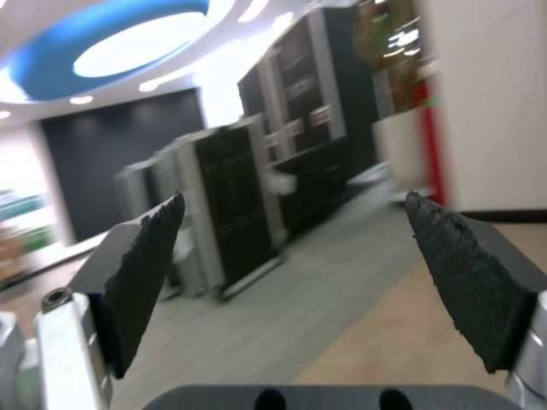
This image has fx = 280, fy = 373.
- pixel 425,124/pixel 327,203 farther from lens: Pixel 327,203
- pixel 136,374 depth from viewpoint: 4.0 feet
- camera-nearest of pixel 517,219 and pixel 326,217: Pixel 517,219
- pixel 425,19/pixel 317,378 closer to camera: Pixel 317,378
- Euclidean distance pixel 425,19 to pixel 326,217: 4.0 feet
